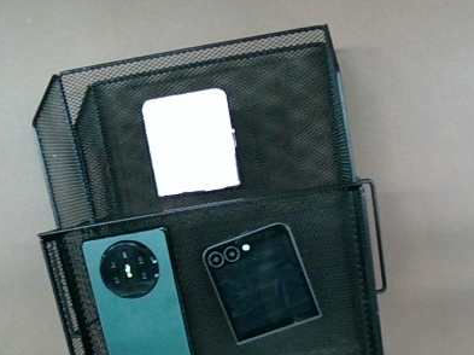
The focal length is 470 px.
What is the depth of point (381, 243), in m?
0.49
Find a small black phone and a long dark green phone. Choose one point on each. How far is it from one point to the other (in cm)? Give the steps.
Small black phone: at (261, 281), depth ≈ 36.5 cm
Long dark green phone: at (141, 320), depth ≈ 37.5 cm
Difference across the image ≈ 10.1 cm
Depth difference = 37.5 - 36.5 = 1.0 cm
Distance = √(difference across the image² + depth difference²) = √(10.1² + 1.0²) = 10.1 cm
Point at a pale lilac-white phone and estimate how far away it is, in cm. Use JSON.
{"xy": [193, 139], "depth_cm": 40.4}
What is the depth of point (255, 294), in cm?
36.7
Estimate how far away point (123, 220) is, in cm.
34.1
